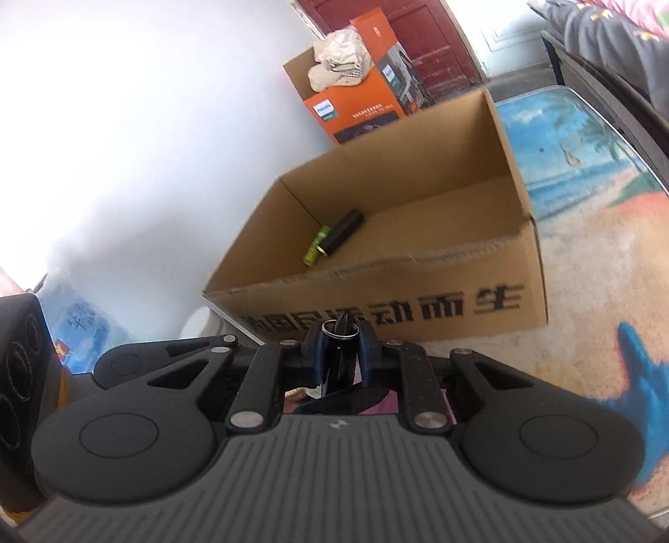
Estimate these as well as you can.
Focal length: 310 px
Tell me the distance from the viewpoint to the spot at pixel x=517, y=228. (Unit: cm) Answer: about 27.2 cm
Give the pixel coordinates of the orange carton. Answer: x=360, y=109
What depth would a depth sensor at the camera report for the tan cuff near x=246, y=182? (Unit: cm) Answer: I can't find the tan cuff in this picture.
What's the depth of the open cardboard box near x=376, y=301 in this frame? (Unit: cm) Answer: about 22.2 cm
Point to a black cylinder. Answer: x=345, y=232
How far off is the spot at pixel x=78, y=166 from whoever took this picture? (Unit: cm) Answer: about 65.0 cm
